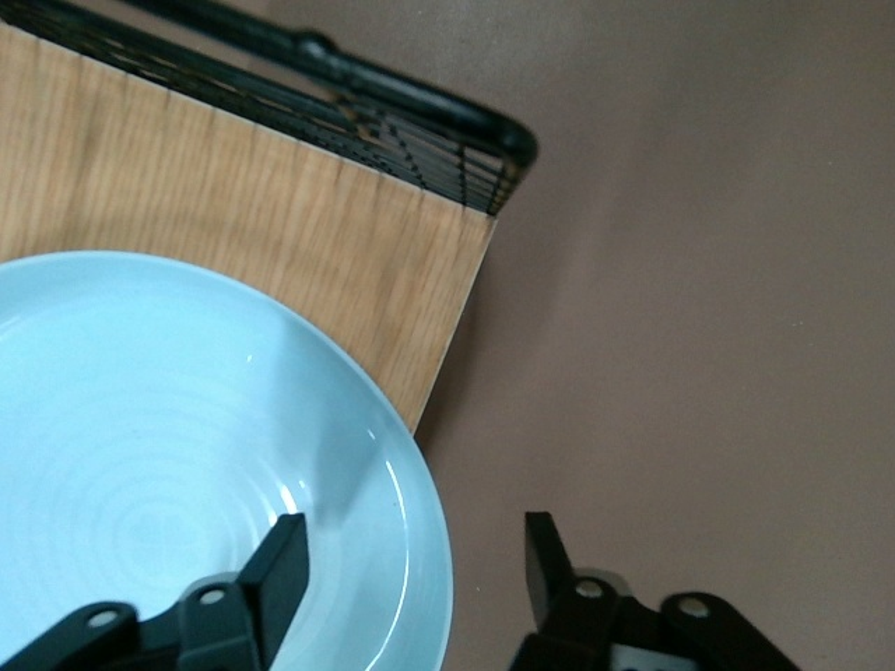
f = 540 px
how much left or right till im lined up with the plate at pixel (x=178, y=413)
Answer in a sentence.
Relative to the jaws, the side-to-side position of the plate is 7 cm left.
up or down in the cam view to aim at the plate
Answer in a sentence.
In my own camera frame, to point at the plate I have to go up.
